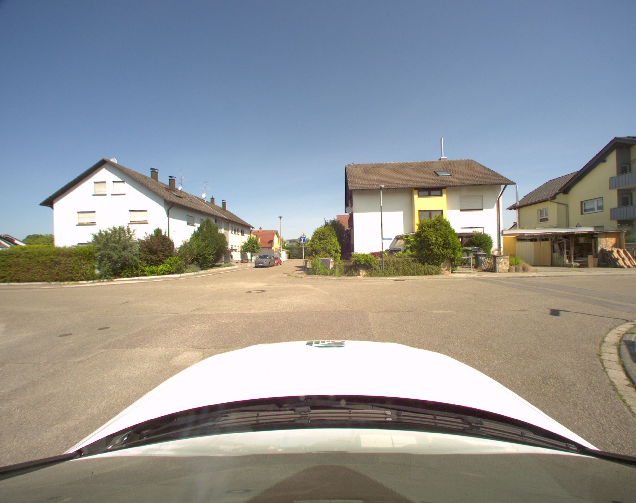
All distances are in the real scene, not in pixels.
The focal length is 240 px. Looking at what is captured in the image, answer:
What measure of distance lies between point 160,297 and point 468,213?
22.5m

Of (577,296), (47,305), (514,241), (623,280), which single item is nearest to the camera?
(577,296)

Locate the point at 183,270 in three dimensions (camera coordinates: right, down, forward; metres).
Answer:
(-11.32, 1.66, 19.44)

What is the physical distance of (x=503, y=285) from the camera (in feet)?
30.6

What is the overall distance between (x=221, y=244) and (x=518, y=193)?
124ft

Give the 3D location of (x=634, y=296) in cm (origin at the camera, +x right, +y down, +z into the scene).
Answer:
(882, 130, 673)

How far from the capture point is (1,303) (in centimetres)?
867

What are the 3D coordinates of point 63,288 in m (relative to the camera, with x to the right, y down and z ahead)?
(-14.06, 2.06, 12.93)

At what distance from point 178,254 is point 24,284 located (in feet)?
27.4

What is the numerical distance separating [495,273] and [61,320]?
1787 cm

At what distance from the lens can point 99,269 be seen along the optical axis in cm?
1539

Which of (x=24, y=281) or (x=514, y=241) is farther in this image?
(x=514, y=241)

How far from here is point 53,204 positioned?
70.9 feet

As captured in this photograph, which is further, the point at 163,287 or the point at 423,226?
the point at 423,226

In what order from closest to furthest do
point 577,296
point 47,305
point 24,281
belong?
point 577,296 < point 47,305 < point 24,281

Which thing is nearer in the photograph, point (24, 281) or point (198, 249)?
point (24, 281)

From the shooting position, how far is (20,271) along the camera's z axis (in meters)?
14.9

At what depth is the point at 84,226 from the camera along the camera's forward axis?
21.4 metres

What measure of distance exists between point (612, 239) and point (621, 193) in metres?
11.5

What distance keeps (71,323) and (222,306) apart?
3.34 metres

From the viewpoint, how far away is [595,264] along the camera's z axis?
15.6 metres

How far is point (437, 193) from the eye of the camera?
20.1m

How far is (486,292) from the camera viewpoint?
311 inches
